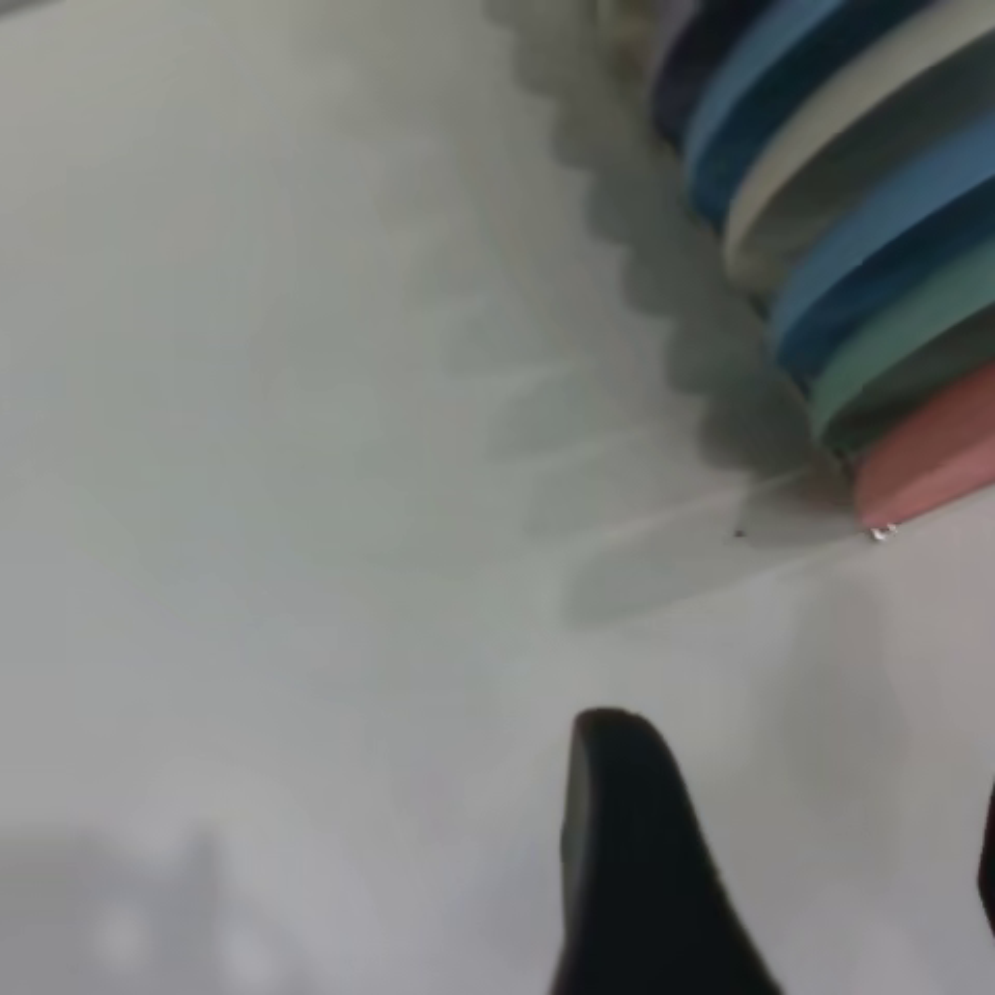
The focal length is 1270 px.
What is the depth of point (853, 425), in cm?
50.2
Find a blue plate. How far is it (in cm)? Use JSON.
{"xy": [933, 212], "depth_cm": 40.6}
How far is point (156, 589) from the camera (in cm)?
48.9
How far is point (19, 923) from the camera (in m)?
0.448
